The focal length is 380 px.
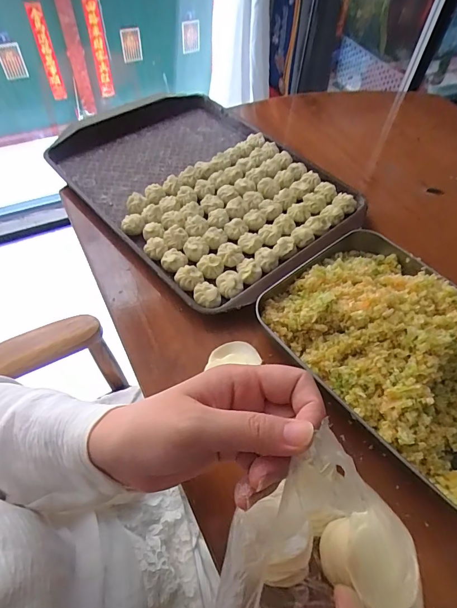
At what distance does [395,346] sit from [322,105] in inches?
22.87

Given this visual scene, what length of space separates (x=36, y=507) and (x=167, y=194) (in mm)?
381

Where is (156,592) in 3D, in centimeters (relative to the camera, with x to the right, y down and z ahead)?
(-8.0, 32.0, 41.8)

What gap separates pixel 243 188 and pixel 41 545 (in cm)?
44.2

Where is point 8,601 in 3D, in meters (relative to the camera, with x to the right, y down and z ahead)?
(-0.128, 0.172, 0.218)

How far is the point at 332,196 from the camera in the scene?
0.526 m

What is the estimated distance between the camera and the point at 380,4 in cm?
104.9

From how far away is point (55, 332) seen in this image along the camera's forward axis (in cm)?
58.1

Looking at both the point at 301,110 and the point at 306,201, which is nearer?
the point at 306,201

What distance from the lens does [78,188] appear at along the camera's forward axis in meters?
0.508

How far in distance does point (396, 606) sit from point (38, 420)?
0.881 feet

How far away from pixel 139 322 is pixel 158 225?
13.4 cm

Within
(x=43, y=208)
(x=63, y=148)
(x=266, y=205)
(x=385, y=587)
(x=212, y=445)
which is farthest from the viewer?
(x=43, y=208)

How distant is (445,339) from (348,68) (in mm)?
1344

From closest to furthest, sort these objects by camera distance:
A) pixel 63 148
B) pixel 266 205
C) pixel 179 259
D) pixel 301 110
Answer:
pixel 179 259, pixel 266 205, pixel 63 148, pixel 301 110

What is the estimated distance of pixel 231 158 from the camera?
0.559m

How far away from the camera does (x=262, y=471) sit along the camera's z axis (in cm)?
19.1

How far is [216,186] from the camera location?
522mm

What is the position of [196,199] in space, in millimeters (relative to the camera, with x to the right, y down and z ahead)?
(-43, -140, 502)

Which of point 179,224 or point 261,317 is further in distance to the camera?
point 179,224

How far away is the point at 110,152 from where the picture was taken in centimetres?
59.5

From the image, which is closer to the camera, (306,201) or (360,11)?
(306,201)

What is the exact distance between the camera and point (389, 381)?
32.2cm
